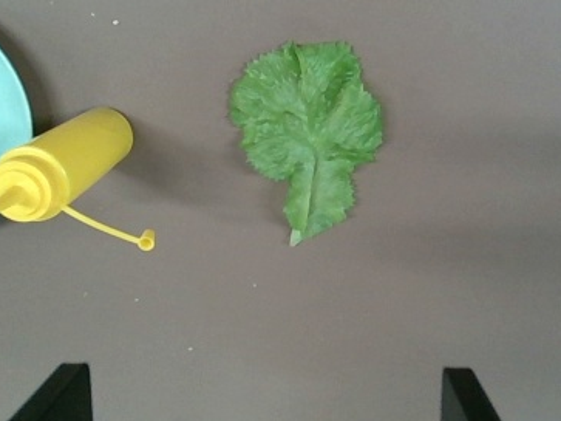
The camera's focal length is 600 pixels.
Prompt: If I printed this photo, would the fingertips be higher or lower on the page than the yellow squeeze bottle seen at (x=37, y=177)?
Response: lower

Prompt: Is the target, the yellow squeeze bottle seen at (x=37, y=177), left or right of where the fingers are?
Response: left

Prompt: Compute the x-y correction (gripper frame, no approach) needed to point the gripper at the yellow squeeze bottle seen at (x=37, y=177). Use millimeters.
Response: left by 147 mm; up by 30 mm

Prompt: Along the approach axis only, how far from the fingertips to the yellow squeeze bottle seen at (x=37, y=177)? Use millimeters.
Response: 190 mm

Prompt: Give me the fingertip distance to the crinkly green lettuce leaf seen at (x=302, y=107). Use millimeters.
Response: 325 mm

